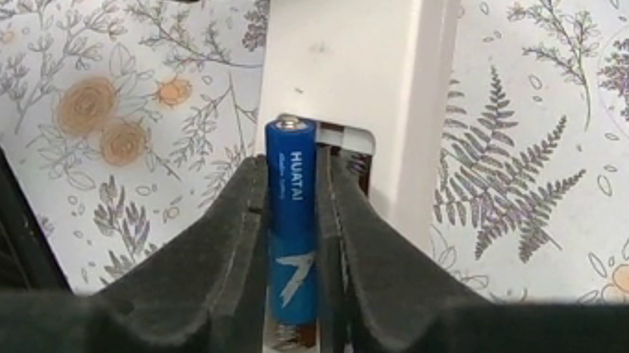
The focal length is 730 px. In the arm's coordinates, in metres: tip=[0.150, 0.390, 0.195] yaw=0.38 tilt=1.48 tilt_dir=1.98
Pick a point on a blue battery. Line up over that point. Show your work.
Blue battery: pixel (289, 133)
Spot straight below the gripper: (293, 175)
Offset right in the picture ≈ 0.004 m
Offset up in the picture ≈ 0.002 m
Picture right, in the arm's axes = (cos(yaw), sin(yaw)) = (cos(0.38), sin(0.38)) = (0.929, 0.371)
Picture up, in the arm's axes = (-sin(yaw), cos(yaw)) = (-0.371, 0.929)
Move = offset right * picture right + offset up * picture up = 0.004 * (0.929, 0.371) + 0.002 * (-0.371, 0.929) = (0.003, 0.003) m
Goal = tip + move = (0.150, 0.390) + (0.003, 0.003) = (0.153, 0.393) m
Length of the move = sqrt(0.003^2 + 0.003^2) = 0.004 m
Lined up already (within 0.02 m)? 0.004 < 0.02, so yes
